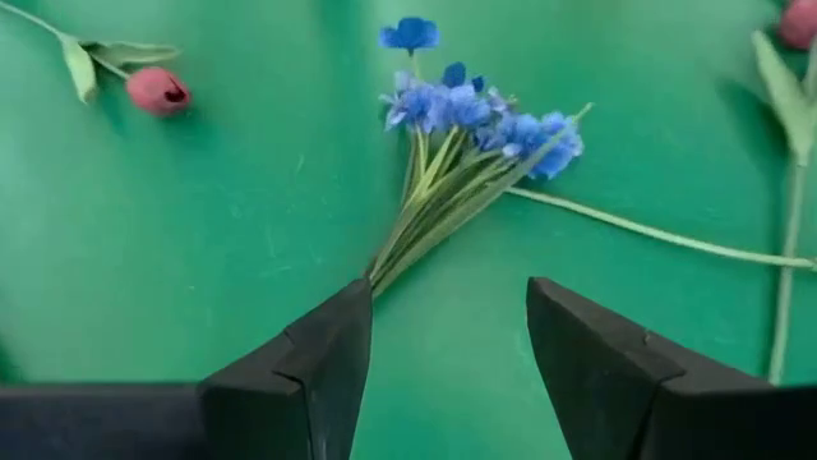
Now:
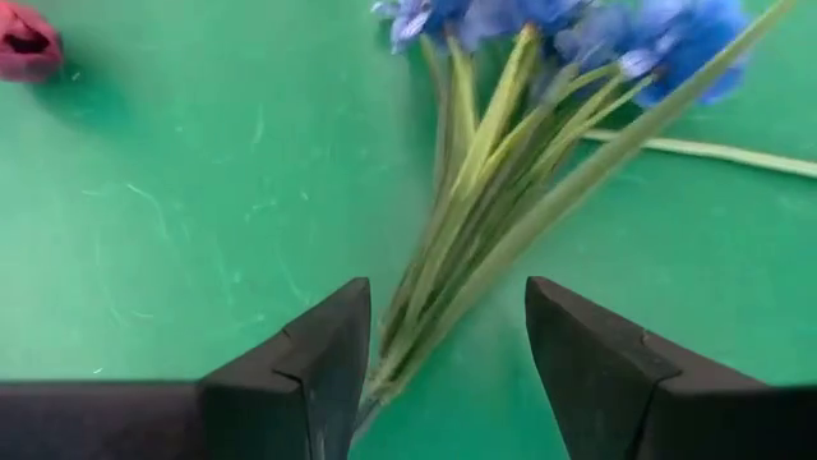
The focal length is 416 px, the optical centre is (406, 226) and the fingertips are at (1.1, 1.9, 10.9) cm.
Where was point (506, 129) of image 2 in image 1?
[442, 175]
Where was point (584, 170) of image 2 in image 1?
[475, 199]
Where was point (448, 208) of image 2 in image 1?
[404, 213]
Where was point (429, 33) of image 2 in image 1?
[409, 121]
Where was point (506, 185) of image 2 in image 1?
[436, 204]
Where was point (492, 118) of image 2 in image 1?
[435, 170]
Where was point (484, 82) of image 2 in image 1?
[432, 149]
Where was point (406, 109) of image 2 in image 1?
[391, 158]
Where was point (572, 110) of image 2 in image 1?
[478, 169]
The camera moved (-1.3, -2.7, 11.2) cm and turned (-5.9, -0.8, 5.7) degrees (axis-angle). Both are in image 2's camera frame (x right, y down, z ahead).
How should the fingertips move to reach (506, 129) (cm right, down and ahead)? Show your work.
In image 1: (442, 175)
Lens distortion: small
Corrected for the turn = (442, 175) rotated by (5.9, 0.8, -5.7) degrees = (441, 127)
Disparity in x = 441 - 506 = -65 px
Pixels from centre = 441 - 406 = 35 px
Depth = (focal length · move right - pixels from centre · move ahead) / disparity = (416 · (-1.3) - 35 · 11.2) / (-65) = (-540.8 - 392) / (-65) = -932.8 / (-65) = 14.4 cm
Right of the camera = (x - centre x) · depth / focal length = (506 - 406) · 14.4 / 416 = 3.5 cm
Down from the camera = (y - centre y) · depth / focal length = (129 - 226) · 14.4 / 416 = -3.4 cm
Offset = (right, down, depth) - fingertips = (3.5, -3.4, 14.4) - (1.1, 1.9, 10.9) = (2.4, -5.3, 3.5) cm
Is that point where the fingertips would close? no
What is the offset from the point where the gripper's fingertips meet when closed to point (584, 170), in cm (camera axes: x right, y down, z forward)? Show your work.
In image 1: (475, 199)
Lens distortion: small
Corrected for the turn = (475, 199) rotated by (5.9, 0.8, -5.7) degrees = (477, 148)
Disparity in x = 477 - 584 = -107 px
Pixels from centre = 477 - 406 = 71 px
Depth = (focal length · move right - pixels from centre · move ahead) / disparity = (416 · (-1.3) - 71 · 11.2) / (-107) = (-540.8 - 795.2) / (-107) = -1336 / (-107) = 12.5 cm
Right of the camera = (x - centre x) · depth / focal length = (584 - 406) · 12.5 / 416 = 5.3 cm
Down from the camera = (y - centre y) · depth / focal length = (170 - 226) · 12.5 / 416 = -1.7 cm
Offset = (right, down, depth) - fingertips = (5.3, -1.7, 12.5) - (1.1, 1.9, 10.9) = (4.2, -3.6, 1.6) cm
Is that point where the fingertips would close? no
